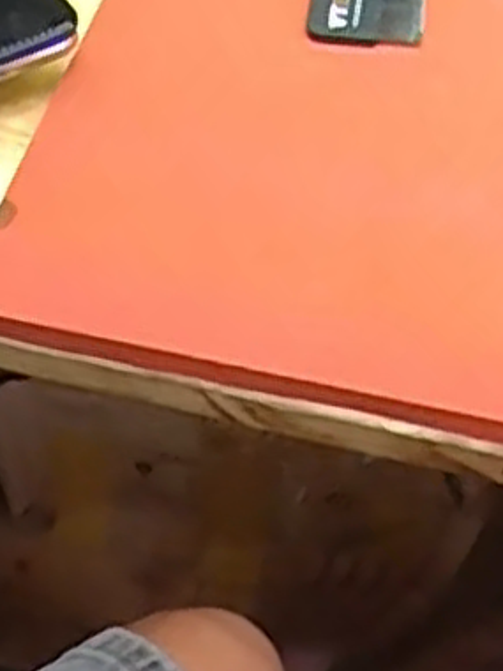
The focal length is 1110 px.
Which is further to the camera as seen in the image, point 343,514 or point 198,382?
point 343,514

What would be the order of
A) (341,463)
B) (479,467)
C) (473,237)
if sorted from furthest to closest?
(341,463)
(473,237)
(479,467)

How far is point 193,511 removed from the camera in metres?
0.86

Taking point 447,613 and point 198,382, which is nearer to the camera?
point 198,382

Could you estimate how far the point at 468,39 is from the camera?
1.356 ft

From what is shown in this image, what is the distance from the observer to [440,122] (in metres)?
0.39

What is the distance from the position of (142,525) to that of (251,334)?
1.883ft

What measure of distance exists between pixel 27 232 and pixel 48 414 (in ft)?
1.51

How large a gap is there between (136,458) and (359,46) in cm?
47.7

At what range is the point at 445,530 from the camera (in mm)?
779

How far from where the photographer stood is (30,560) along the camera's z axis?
909 mm

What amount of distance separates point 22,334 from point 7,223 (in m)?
0.04

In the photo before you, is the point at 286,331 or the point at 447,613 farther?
the point at 447,613

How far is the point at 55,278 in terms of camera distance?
1.128 feet

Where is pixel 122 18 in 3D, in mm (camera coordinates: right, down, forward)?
(-46, -112, 407)

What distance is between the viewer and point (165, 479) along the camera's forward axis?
842mm

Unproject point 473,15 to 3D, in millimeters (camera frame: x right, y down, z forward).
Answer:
(79, -114, 423)

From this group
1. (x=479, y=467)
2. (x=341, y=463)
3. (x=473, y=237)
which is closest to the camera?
(x=479, y=467)

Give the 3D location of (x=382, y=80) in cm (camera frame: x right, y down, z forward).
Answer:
(4.4, -8.7, 39.8)

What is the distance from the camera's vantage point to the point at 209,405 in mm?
339

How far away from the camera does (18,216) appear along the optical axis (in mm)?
356

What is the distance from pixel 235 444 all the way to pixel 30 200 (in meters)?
0.45

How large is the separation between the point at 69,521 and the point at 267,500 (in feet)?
0.59
